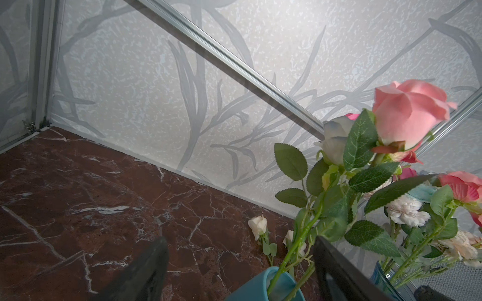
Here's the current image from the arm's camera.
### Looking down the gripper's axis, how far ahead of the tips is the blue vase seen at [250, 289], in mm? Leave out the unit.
60

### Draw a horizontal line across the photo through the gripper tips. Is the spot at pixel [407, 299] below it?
yes

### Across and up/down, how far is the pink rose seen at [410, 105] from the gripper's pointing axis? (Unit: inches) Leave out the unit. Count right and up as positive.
5.5, 2.2

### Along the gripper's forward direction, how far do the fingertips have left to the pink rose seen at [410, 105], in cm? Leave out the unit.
7.3

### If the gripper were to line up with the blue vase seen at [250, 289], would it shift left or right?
right

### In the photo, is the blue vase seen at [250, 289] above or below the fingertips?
below

